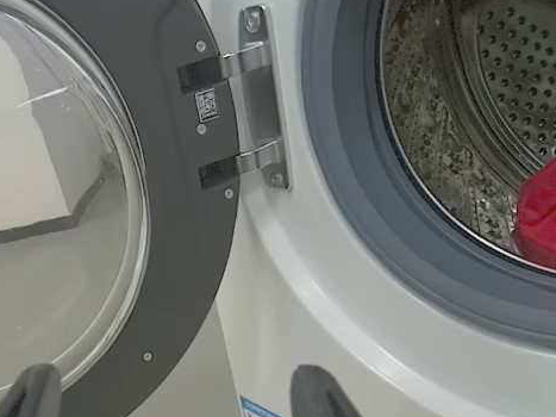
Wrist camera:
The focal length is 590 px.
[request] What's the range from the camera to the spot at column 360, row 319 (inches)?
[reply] 19.2 in
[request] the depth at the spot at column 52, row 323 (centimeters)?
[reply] 39.9 cm
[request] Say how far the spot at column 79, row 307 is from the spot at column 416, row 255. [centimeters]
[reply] 24.9 cm
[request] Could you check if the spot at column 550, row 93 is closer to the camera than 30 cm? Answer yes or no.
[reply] no
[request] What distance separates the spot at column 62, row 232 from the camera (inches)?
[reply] 15.1 in
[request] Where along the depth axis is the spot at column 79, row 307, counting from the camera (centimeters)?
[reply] 40.8 cm
